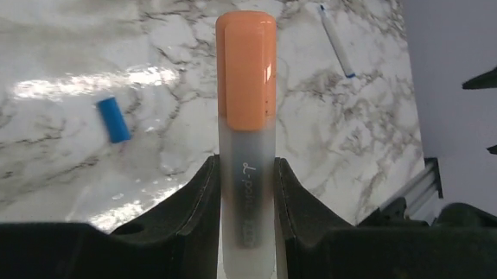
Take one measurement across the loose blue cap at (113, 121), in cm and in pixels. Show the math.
Actual size: about 3.0 cm
Edges: (105, 99), (122, 141)
Size in pixels = sqrt((122 - 105)^2 + (141 - 99)^2) = 45 px
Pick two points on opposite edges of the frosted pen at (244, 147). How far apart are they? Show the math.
Actual size: about 2.3 cm
Edges: (219, 147), (275, 147)
Size in pixels = 275 - 219 = 56 px
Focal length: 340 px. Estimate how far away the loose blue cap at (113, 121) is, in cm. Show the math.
Distance = focal length * actual size / size in pixels = 340 * 3.0 / 45 = 22.7 cm
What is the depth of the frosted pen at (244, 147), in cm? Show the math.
Distance = focal length * actual size / size in pixels = 340 * 2.3 / 56 = 14.0 cm
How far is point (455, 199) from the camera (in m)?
0.733
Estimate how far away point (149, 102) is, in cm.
25.5
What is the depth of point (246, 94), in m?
0.128
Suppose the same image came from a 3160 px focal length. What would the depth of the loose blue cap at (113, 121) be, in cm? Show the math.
Distance = focal length * actual size / size in pixels = 3160 * 3.0 / 45 = 210.7 cm
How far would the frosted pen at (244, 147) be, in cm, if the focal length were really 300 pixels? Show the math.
Distance = focal length * actual size / size in pixels = 300 * 2.3 / 56 = 12.3 cm
